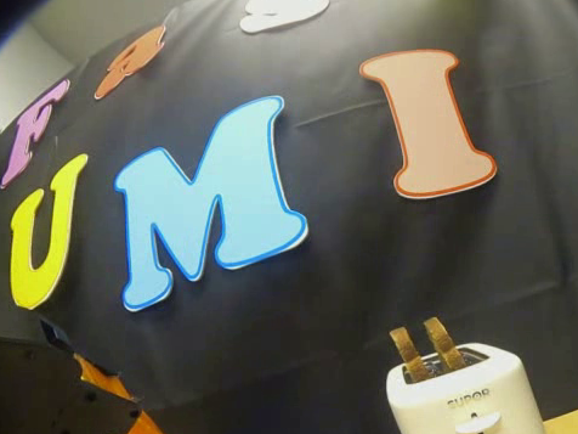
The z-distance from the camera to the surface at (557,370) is 39 cm.
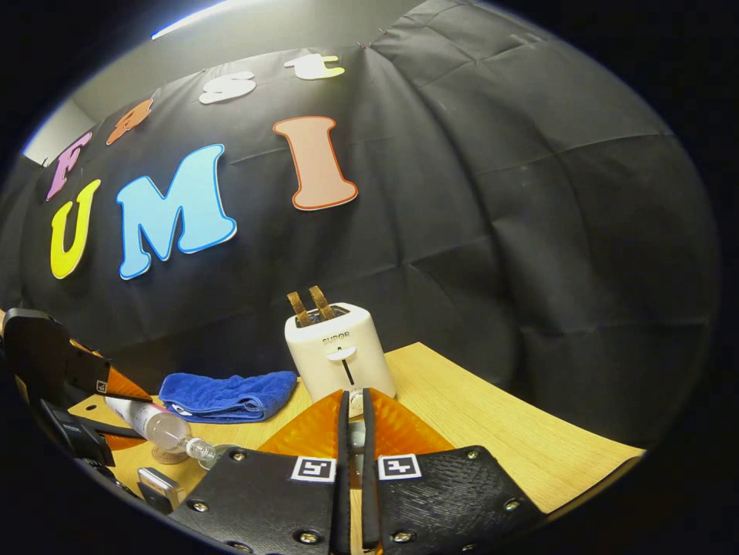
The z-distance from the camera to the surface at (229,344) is 46 cm.
